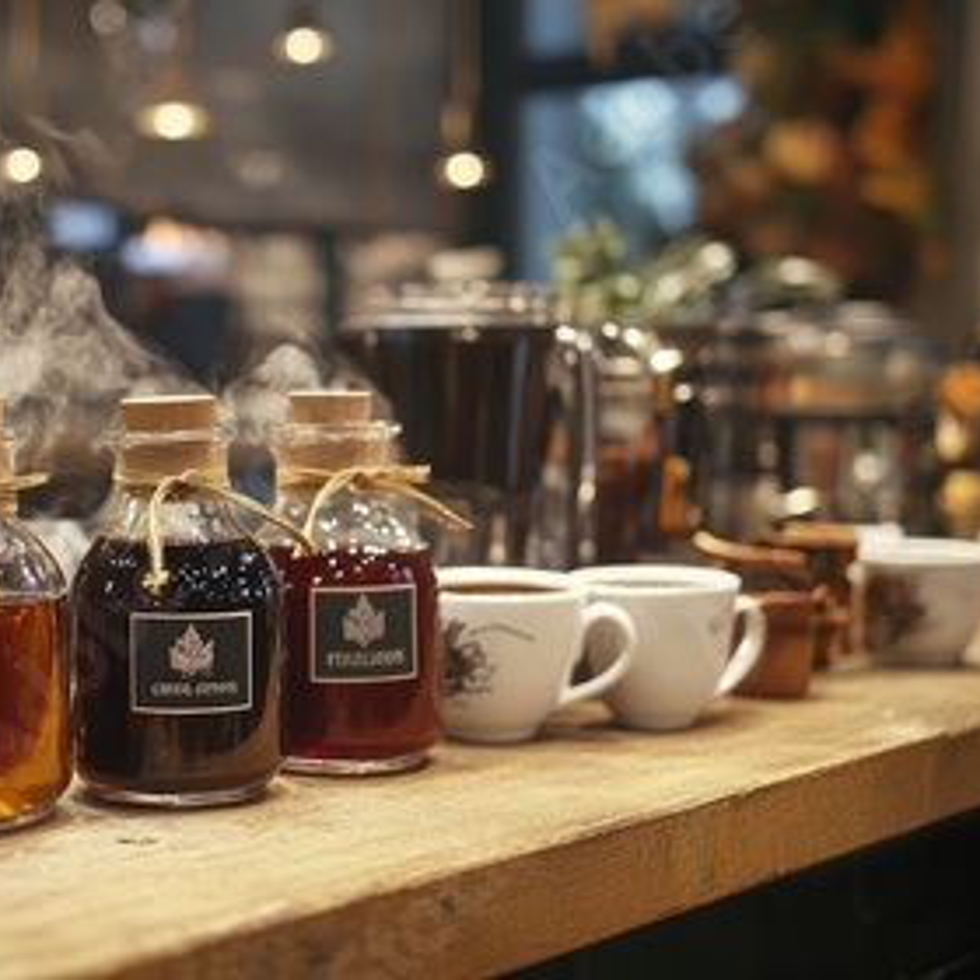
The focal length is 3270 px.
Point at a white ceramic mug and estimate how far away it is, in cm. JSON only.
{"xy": [523, 649], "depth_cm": 149.0}
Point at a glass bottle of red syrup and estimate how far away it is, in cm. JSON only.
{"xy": [176, 624], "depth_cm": 132.7}
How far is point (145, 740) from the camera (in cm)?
133.8
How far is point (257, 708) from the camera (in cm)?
135.0
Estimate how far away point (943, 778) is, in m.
1.523
